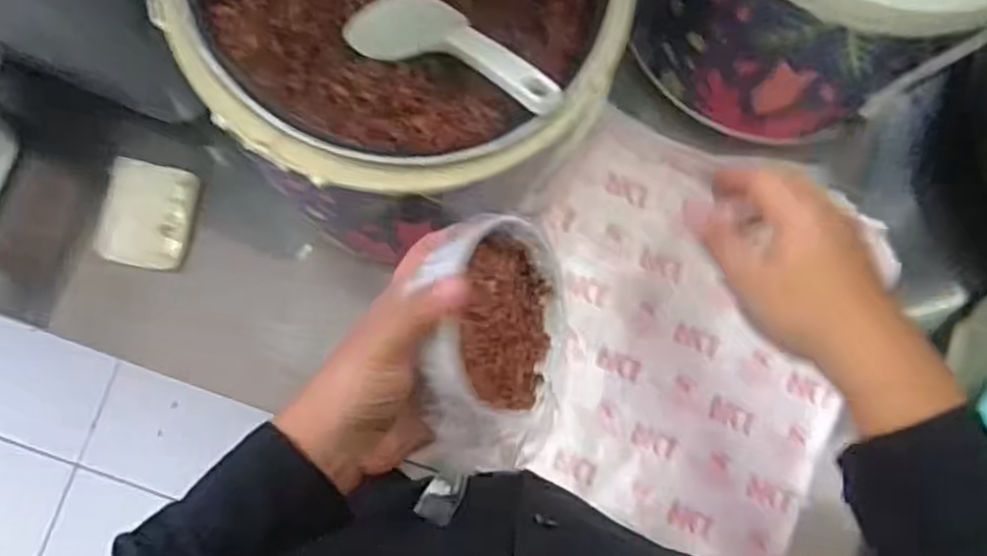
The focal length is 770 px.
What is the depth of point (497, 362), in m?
0.349
